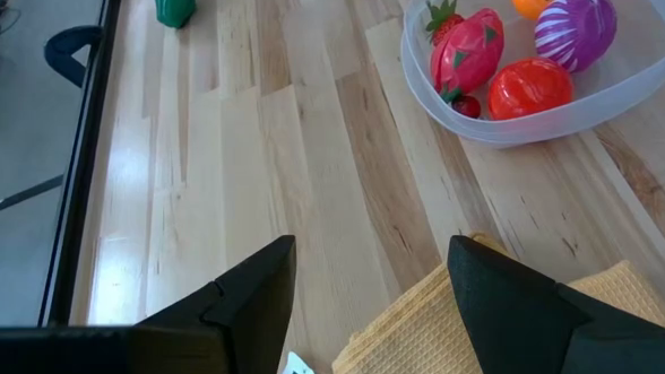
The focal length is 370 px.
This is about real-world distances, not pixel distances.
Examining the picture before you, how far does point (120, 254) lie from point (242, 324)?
384mm

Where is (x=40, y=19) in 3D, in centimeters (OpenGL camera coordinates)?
(-233.1, 133.5, -300.6)

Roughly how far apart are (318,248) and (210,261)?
0.107 metres

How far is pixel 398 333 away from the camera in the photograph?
0.217m

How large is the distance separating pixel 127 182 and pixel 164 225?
94mm

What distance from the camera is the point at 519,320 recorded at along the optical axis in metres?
0.070

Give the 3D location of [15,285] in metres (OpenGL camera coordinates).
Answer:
(-1.454, -0.452, -1.716)

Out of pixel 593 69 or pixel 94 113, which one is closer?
pixel 593 69

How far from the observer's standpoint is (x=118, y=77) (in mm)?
536

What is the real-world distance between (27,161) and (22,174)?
0.301 feet

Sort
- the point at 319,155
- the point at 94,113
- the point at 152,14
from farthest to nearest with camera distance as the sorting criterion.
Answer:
the point at 152,14
the point at 94,113
the point at 319,155

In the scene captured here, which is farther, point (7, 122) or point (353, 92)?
point (7, 122)

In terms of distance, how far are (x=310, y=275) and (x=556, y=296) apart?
0.244 meters

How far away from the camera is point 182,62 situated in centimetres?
49.2

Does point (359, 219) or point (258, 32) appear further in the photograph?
point (258, 32)

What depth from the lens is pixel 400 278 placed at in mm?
270

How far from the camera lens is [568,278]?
229 mm

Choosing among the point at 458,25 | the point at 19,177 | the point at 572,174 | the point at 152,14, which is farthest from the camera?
the point at 19,177

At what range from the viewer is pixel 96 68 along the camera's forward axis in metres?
0.542

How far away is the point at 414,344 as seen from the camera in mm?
211

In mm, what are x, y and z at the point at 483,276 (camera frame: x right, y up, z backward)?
(35, -21, -84)

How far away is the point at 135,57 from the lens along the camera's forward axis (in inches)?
21.41

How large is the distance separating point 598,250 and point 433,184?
0.390 ft
